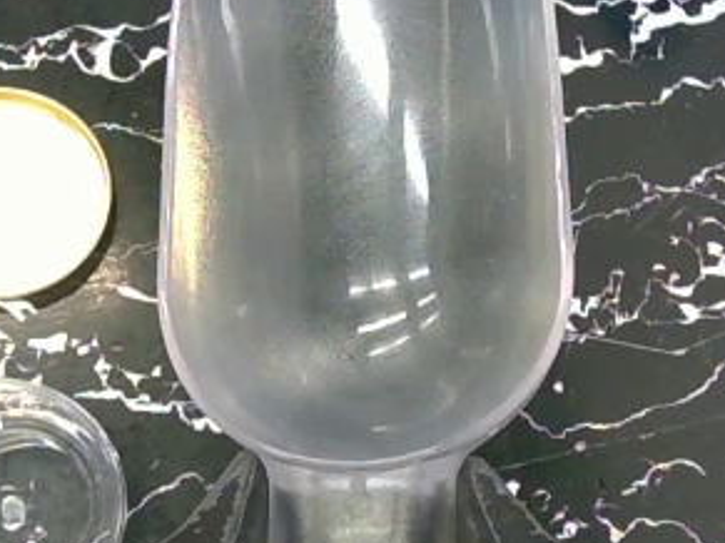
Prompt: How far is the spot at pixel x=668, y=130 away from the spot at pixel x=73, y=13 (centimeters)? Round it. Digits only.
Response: 27

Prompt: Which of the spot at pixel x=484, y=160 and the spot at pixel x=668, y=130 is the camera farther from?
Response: spot at pixel x=668, y=130

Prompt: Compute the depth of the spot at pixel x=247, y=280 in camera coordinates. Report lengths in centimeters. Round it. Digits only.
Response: 14

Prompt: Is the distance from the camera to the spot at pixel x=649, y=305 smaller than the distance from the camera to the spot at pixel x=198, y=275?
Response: nope

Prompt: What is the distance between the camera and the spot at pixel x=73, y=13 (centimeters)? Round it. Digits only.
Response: 42

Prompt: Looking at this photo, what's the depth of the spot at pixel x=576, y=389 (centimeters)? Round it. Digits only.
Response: 42

